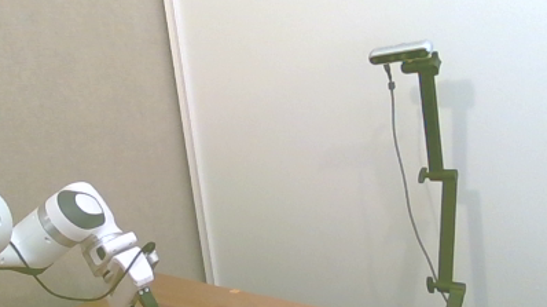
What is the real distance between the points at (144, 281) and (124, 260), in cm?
5.0
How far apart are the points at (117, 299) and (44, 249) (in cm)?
17.5
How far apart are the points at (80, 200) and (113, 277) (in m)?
0.164
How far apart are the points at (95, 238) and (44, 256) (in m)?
0.096
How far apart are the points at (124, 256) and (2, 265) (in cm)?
19.8
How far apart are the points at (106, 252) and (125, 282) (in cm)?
6.5
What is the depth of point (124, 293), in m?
1.003
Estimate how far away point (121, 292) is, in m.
1.012
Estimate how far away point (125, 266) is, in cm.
94.1
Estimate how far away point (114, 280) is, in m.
1.027
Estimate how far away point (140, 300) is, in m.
0.969
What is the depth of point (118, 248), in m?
0.964
